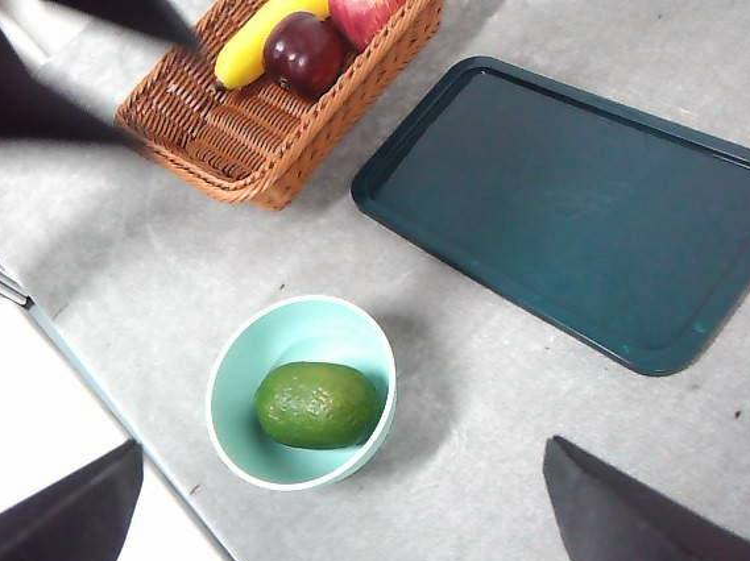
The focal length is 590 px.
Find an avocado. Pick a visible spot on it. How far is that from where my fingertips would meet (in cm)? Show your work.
Where the fingertips would meet: pixel (348, 456), depth ≈ 12.3 cm
Avocado: pixel (318, 404), depth ≈ 34.2 cm
Ahead = object depth - fingertip depth = 34.2 - 12.3 = 21.9 cm
Right of the fingertips ≈ -1.6 cm
Down from the fingertips ≈ 2.3 cm
Straight-line distance = √(ahead² + right² + down²) = √(21.9² + (-1.6)² + 2.3²) = 22.1 cm
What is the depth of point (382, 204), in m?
0.45
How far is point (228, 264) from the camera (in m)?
0.48
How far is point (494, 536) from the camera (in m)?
0.33
